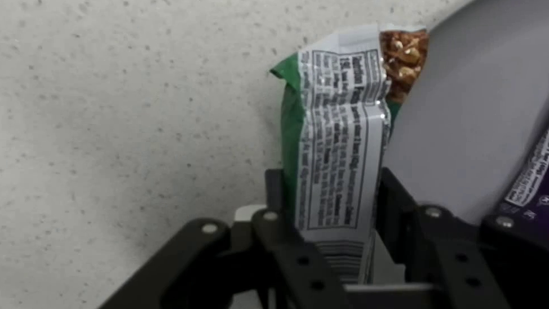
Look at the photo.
sensor-to-plate at pixel (464, 94) distance	8.4 inches.
straight-line distance the green-wrapped bar at pixel (340, 138) to the surface at (465, 74)	4.2 inches.
depth excess of the surface at (495, 3) over the green-wrapped bar at pixel (340, 138)	2.0 inches.
the surface at (465, 74) camera depth	8.2 inches.
